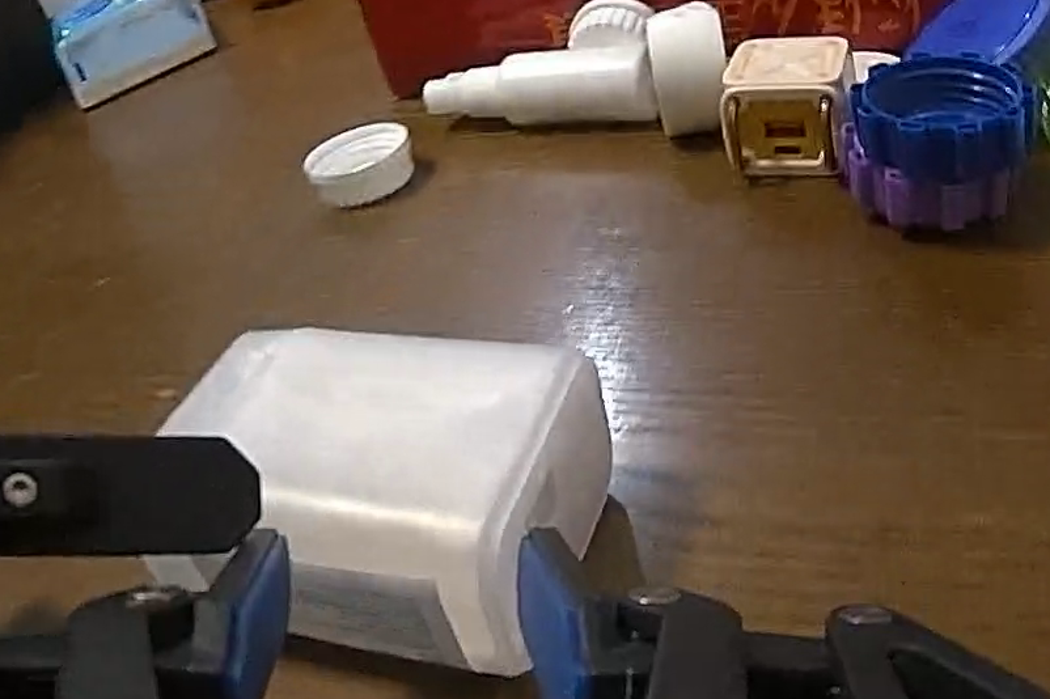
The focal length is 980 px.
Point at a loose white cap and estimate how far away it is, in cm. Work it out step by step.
Position in the image: (360, 164)
Endpoints: (312, 185), (412, 147)
Size in pixels = √((412 − 312)² + (185 − 147)²) = 107 px
True size ≈ 4.0 cm
Depth = focal length × true size / size in pixels = 980 × 4.0 / 107 = 36.6 cm
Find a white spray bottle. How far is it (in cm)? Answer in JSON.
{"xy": [557, 85], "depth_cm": 35.3}
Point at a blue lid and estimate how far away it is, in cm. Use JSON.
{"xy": [943, 118], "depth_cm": 22.8}
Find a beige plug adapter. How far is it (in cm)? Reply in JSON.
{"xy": [786, 105], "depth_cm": 27.7}
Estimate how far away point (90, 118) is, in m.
0.606
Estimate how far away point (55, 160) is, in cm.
55.0
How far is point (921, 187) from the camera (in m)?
0.231
